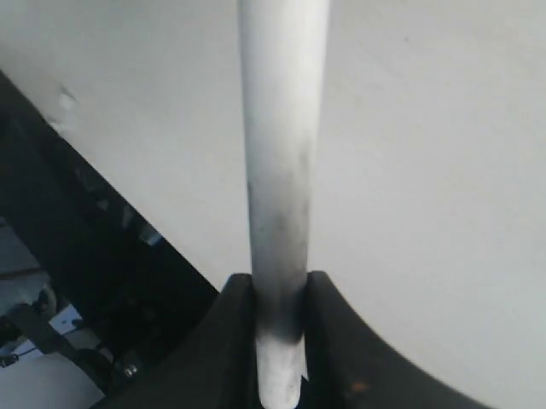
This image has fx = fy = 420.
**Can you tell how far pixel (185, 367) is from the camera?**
Pixel (185, 367) sits about 73 millimetres away.

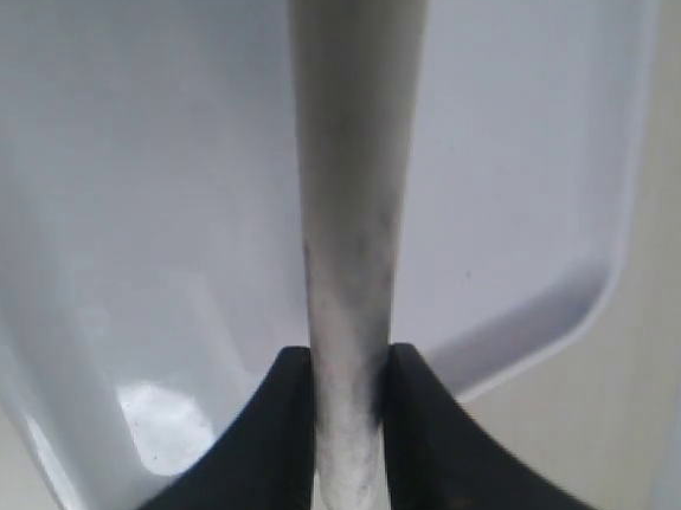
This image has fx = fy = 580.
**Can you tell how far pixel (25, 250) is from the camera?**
Pixel (25, 250) sits about 124 millimetres away.

